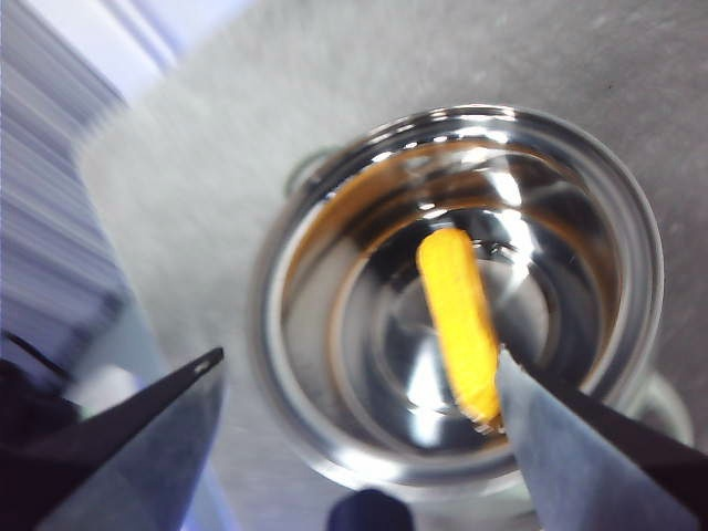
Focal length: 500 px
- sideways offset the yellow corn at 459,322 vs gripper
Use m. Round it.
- About 0.06 metres right.
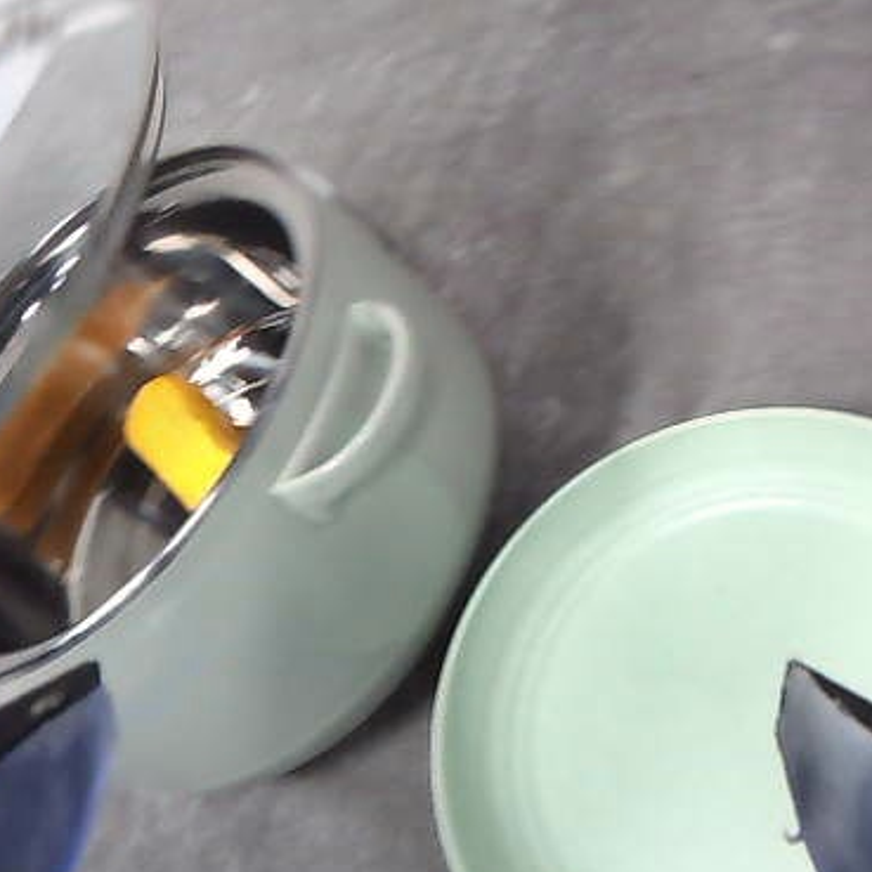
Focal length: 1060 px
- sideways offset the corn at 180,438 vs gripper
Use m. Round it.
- About 0.11 metres left.
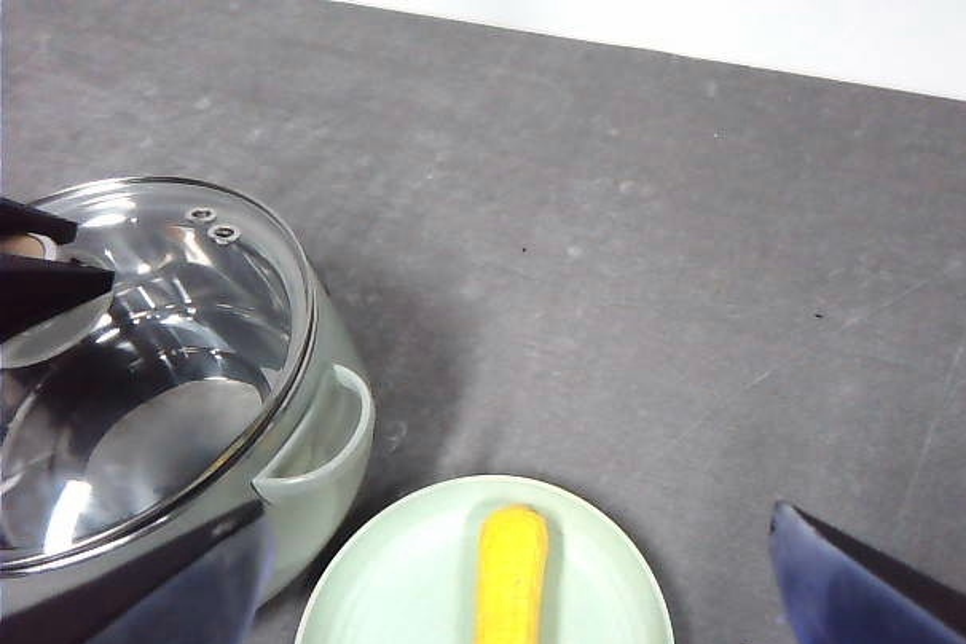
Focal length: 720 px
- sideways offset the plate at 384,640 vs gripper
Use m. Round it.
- About 0.08 metres left.
